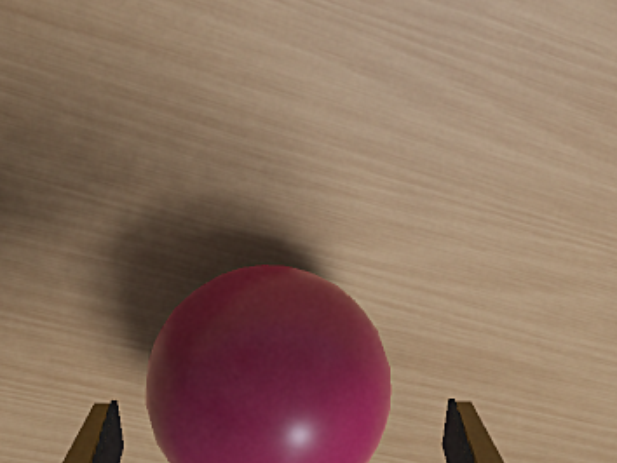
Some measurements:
remaining end effector advance to the ball?

0.5 inches ahead.

How should I move, left or right, to get my gripper in line with the spot at pixel (101, 258)?

Left.

How far must I push the gripper forward so the fingertips line up with the spot at pixel (101, 258)?

2.6 inches more.

